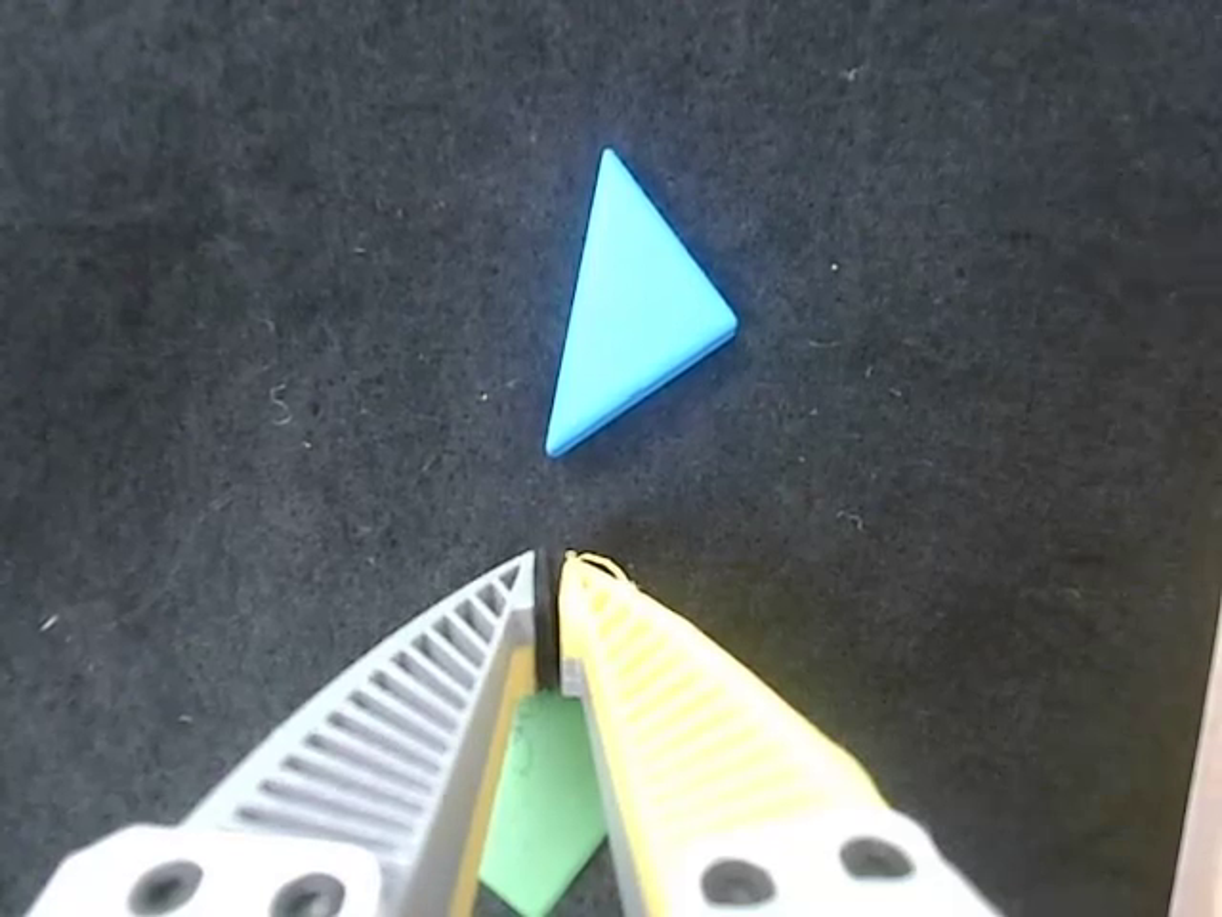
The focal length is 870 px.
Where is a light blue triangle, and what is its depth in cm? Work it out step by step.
Position in the image: (631, 308)
Endpoints: (571, 301), (736, 333)
Span in pixels = sqrt((736 - 571)**2 + (333 - 301)**2) = 168 px
Actual span ~ 2.4 cm
Distance from the camera = focal length * actual span / span in pixels = 870 * 2.4 / 168 = 12.4 cm
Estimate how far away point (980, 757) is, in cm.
12.6
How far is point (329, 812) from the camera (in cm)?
8.2
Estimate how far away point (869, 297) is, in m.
0.13
